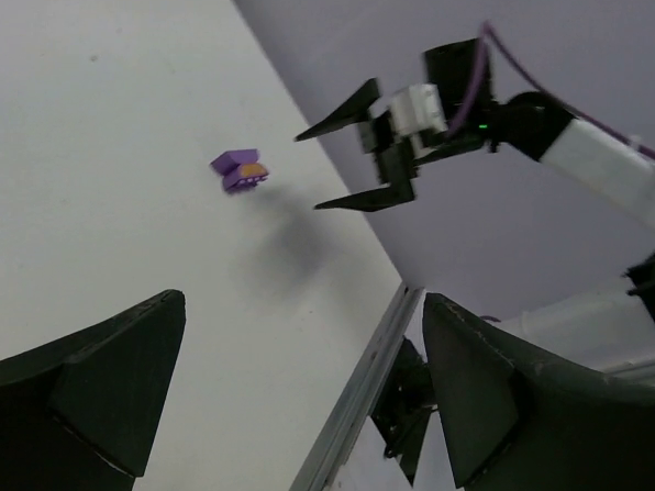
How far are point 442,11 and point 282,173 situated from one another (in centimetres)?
38.3

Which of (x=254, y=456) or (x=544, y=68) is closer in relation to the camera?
(x=254, y=456)

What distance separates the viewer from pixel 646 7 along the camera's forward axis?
0.626 meters

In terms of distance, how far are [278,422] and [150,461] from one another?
0.150 metres

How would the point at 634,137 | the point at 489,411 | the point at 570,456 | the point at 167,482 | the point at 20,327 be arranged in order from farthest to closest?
the point at 634,137, the point at 167,482, the point at 20,327, the point at 489,411, the point at 570,456

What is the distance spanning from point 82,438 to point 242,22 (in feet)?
2.679

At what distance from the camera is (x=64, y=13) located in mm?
447

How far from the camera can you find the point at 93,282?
35.2 centimetres

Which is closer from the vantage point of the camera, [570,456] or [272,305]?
[570,456]

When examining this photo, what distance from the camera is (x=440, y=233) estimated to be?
857mm

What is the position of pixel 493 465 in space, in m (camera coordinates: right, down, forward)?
(0.034, 0.045, 0.088)

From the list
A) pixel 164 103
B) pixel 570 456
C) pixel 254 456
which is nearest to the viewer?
pixel 570 456

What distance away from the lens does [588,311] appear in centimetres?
50.0

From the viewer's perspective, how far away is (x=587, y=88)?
68.6 centimetres

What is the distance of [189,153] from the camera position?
512mm

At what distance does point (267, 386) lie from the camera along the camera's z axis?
17.96 inches

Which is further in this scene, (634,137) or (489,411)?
(634,137)

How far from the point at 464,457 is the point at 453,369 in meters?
0.021

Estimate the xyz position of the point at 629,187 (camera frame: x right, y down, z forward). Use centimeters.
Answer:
(30.8, -5.9, 44.5)

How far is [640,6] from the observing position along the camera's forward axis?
2.061ft

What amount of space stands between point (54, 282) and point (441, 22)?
69.4 cm

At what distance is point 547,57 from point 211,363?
26.72 inches

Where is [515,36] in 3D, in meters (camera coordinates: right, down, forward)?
(0.301, -0.334, 0.696)
